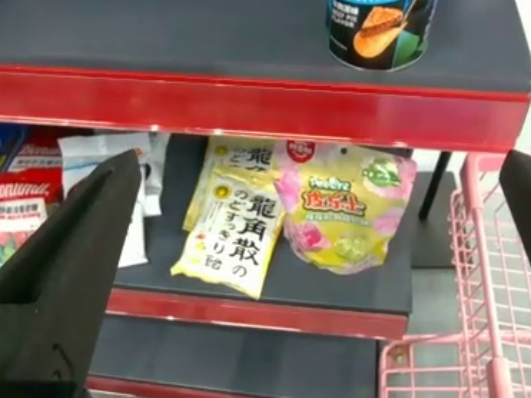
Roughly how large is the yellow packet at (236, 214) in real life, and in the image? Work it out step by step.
Physical span: about 17.5 cm
Opposite edges: (215, 282), (249, 173)
Span in pixels = sqrt((249 - 215)^2 + (282 - 173)^2) = 114 px
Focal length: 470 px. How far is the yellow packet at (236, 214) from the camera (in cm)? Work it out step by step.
Distance = focal length * physical span / span in pixels = 470 * 17.5 / 114 = 72.1 cm
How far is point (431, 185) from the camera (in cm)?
118.4
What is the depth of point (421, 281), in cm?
118.6
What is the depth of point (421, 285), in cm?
118.3
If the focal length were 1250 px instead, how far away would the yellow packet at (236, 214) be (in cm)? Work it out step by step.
Distance = focal length * physical span / span in pixels = 1250 * 17.5 / 114 = 191.9 cm
